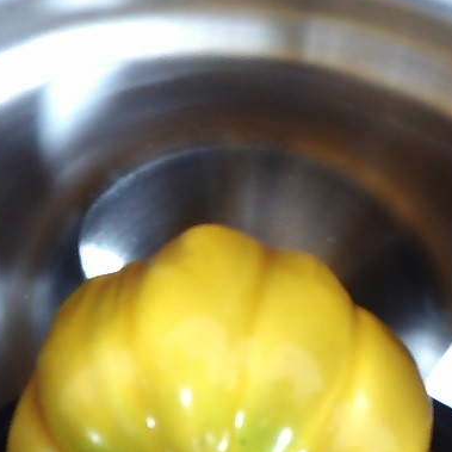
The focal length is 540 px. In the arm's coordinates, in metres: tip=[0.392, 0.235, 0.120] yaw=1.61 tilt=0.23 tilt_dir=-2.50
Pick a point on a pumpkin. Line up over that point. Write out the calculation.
Pumpkin: pixel (224, 407)
Where the gripper would land: (226, 401)
Offset right in the picture ≈ 0.005 m
Offset up in the picture ≈ 0.020 m
Picture right, in the arm's axes = (cos(yaw), sin(yaw)) = (cos(1.61), sin(1.61)) = (-0.039, 0.999)
Picture up, in the arm's axes = (-sin(yaw), cos(yaw)) = (-0.999, -0.039)
Move = offset right × picture right + offset up × picture up = 0.005 × (-0.039, 0.999) + 0.020 × (-0.999, -0.039) = (-0.020, 0.004) m
New position = tip + move = (0.392, 0.235) + (-0.020, 0.004) = (0.372, 0.239) m
Length of the move = √((-0.020)² + 0.004²) = 0.02040 m
Already lined up (within 0.02 m)? 0.02040 ≥ 0.02, so no
